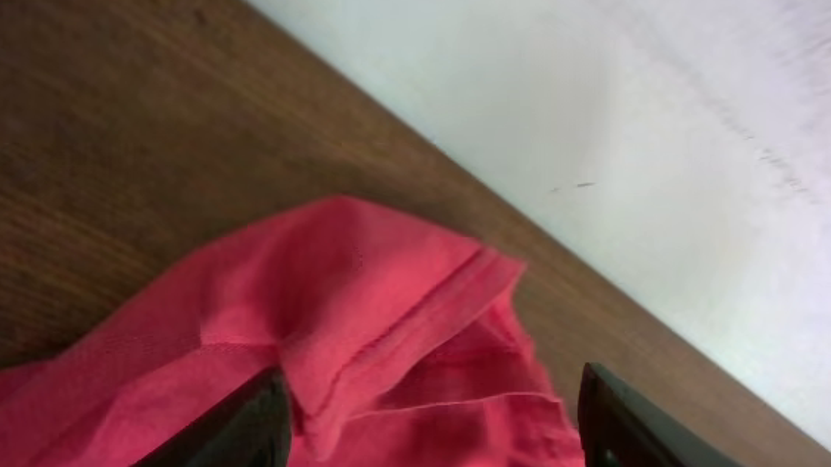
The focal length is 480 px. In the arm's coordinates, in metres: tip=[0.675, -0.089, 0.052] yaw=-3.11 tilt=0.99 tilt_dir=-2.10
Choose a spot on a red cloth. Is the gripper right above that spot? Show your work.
Red cloth: at (349, 295)
Going straight down, the gripper lands at: (343, 386)
Offset right in the image ≈ -0.001 m
Offset up in the image ≈ 0.023 m
Image right, in the arm's axes = (cos(yaw), sin(yaw)) = (cos(-3.11), sin(-3.11)) = (-1.000, -0.032)
Image up, in the arm's axes = (-sin(yaw), cos(yaw)) = (0.032, -1.000)
Move = offset right × image right + offset up × image up = -0.001 × (-1.000, -0.032) + 0.023 × (0.032, -1.000) = (0.002, -0.023) m
Target = tip + move = (0.675, -0.089) + (0.002, -0.023) = (0.677, -0.112) m
Distance to move = √(0.002² + (-0.023)²) = 0.023 m
Lined up (within 0.02 m)? 0.023 ≥ 0.02, so no
